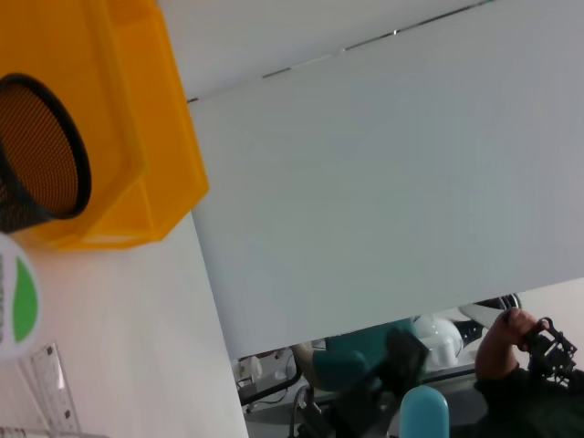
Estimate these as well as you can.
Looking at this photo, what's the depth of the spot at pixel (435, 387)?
1975mm
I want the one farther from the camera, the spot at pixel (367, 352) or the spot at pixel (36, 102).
The spot at pixel (367, 352)
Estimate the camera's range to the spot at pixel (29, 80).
308mm
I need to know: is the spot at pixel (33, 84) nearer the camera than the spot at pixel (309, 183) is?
Yes
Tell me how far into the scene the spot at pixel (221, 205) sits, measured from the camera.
854mm
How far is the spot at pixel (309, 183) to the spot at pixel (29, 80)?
552mm
